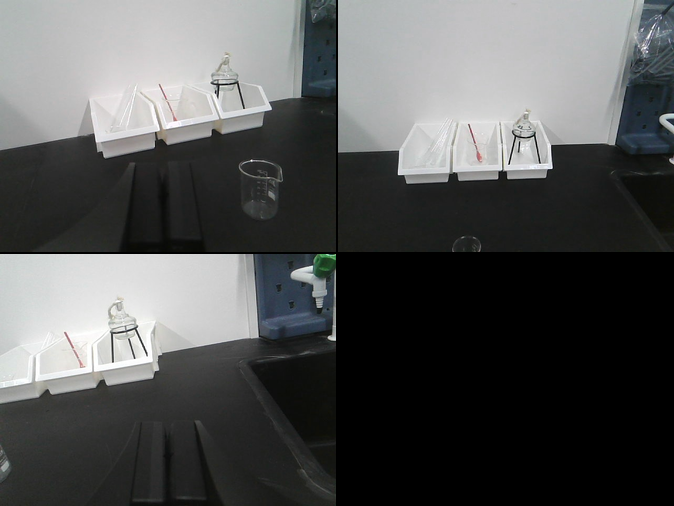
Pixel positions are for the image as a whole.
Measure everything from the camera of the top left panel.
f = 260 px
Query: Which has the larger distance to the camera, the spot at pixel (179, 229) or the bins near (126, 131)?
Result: the bins near (126, 131)
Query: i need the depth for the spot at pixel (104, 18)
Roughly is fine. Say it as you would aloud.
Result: twenty-nine inches
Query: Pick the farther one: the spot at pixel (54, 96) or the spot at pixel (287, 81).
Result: the spot at pixel (287, 81)
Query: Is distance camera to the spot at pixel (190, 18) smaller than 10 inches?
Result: no
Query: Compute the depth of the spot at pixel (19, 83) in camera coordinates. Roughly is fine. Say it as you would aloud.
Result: twenty-eight inches
